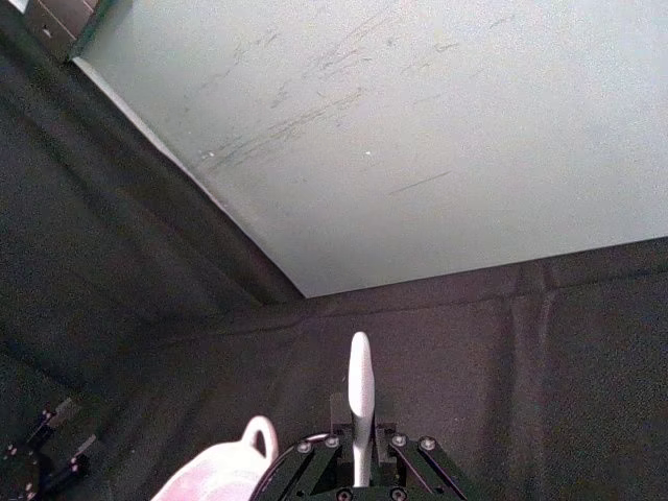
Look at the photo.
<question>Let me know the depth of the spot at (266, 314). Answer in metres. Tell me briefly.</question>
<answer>The spot at (266, 314) sits 0.596 m from the camera.</answer>
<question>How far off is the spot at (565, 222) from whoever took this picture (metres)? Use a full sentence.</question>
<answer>In this image, the depth of the spot at (565, 222) is roughly 0.691 m.</answer>
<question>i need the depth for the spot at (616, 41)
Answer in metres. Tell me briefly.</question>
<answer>The depth of the spot at (616, 41) is 0.492 m.</answer>
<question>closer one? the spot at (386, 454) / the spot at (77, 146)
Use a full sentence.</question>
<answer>Of the spot at (386, 454) and the spot at (77, 146), the camera is closer to the spot at (386, 454).</answer>
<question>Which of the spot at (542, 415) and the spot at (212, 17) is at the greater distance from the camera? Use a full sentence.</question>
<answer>In terms of distance to the camera, between the spot at (542, 415) and the spot at (212, 17) the larger belongs to the spot at (212, 17).</answer>
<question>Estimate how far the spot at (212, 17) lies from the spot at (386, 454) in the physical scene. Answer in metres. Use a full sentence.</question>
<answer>The distance separating the spot at (386, 454) and the spot at (212, 17) is roughly 0.712 m.</answer>
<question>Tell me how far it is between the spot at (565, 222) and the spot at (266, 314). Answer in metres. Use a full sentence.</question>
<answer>The spot at (565, 222) and the spot at (266, 314) sit about 0.517 m from each other.</answer>
